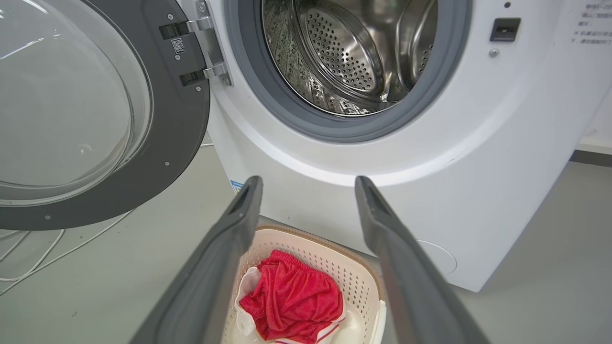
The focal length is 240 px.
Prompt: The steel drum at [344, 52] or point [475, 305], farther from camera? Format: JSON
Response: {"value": "steel drum at [344, 52]"}

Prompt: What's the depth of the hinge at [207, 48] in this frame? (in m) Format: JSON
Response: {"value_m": 0.407}

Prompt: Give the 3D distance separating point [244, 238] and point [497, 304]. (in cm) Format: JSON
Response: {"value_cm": 61.3}

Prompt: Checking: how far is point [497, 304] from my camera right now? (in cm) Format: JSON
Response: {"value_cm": 46.1}

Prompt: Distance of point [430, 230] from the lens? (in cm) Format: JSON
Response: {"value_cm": 41.1}

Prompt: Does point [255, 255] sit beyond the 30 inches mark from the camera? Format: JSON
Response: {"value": false}

